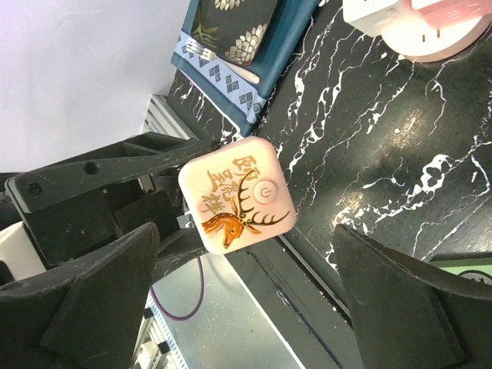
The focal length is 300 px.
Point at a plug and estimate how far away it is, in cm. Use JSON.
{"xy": [373, 17], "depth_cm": 28.3}
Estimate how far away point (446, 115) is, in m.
0.310
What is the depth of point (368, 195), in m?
0.376
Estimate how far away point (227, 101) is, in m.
0.543
